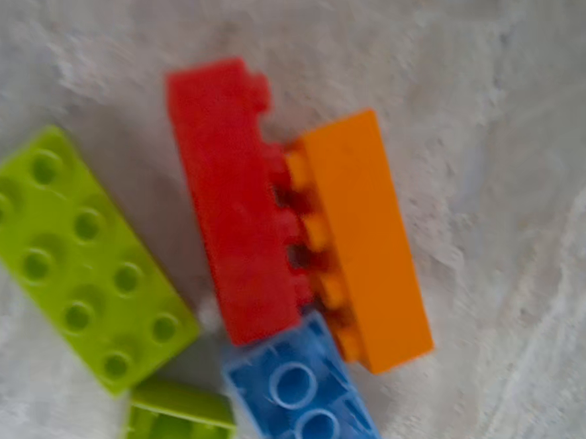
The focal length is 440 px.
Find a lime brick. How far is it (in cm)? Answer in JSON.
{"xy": [40, 208], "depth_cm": 11.5}
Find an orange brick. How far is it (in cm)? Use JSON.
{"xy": [340, 173], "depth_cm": 11.4}
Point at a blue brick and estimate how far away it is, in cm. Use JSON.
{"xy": [287, 377], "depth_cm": 13.3}
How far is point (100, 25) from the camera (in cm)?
13.1
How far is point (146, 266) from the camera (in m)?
0.12
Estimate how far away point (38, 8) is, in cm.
12.8
